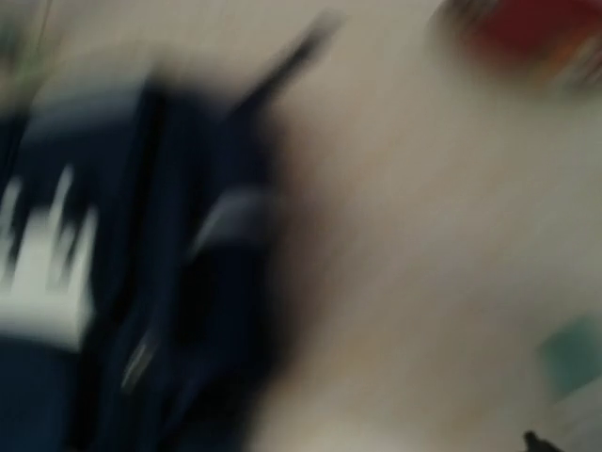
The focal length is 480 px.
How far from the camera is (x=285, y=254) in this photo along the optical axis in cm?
27.4

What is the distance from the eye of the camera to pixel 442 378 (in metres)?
0.214

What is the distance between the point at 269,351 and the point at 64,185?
0.152m

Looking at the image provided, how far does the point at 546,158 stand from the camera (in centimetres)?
26.4

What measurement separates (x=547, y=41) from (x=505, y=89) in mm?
54

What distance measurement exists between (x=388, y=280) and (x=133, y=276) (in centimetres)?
13.1

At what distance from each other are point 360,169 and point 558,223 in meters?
0.119

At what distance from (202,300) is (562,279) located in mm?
178

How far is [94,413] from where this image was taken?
0.201 meters

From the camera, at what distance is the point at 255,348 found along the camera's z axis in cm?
21.8

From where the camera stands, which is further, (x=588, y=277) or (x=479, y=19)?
(x=479, y=19)

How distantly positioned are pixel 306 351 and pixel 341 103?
0.177 metres

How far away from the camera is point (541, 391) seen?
198 mm

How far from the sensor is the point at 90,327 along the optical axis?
21.9 cm

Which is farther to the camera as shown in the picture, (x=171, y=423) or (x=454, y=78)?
(x=454, y=78)

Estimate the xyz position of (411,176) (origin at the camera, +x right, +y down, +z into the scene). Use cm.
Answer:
(6.9, -3.0, 28.1)

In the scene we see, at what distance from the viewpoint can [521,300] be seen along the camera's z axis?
223 mm

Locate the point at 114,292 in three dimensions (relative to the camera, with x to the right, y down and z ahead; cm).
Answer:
(-8.9, 3.2, 22.5)

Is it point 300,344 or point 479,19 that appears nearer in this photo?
point 300,344

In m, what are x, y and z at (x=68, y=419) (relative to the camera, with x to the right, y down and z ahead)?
(-0.103, 0.087, 0.195)

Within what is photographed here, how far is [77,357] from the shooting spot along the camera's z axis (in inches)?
8.33
